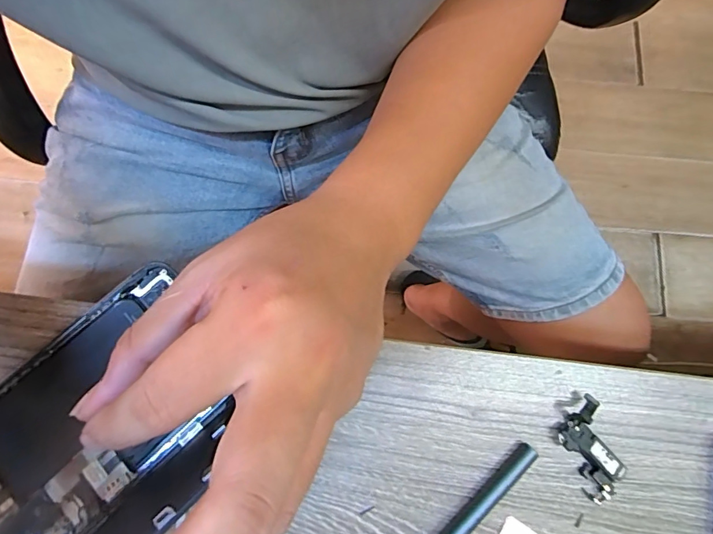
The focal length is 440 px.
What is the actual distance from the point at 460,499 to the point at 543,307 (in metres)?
0.266

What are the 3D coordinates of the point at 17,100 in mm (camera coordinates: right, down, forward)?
(-319, -157, 388)

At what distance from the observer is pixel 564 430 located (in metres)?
0.222

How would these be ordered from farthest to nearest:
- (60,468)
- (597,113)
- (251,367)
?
(597,113) → (60,468) → (251,367)

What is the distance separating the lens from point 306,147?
0.389 meters

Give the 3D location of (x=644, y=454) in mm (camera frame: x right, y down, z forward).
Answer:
(139, 89, 227)

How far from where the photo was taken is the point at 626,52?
1067mm

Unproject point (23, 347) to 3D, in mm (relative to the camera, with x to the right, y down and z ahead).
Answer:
(-168, 39, 220)

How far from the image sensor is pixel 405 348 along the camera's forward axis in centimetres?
23.0

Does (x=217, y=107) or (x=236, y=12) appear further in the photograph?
(x=217, y=107)

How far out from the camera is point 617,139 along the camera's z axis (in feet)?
3.280

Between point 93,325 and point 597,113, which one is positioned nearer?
point 93,325

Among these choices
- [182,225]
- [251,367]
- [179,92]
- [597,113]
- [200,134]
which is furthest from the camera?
[597,113]

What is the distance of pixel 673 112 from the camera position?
1.055m

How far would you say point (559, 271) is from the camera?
16.81 inches

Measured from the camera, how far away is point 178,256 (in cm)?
42.5

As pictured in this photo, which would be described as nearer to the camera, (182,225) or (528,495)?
(528,495)

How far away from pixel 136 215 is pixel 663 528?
1.383 feet

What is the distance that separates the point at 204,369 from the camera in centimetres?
14.6

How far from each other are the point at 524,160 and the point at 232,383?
365 mm

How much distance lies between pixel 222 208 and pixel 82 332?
0.229 meters

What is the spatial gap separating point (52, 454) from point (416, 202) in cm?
21.1

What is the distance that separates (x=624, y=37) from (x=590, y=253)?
96.5 cm
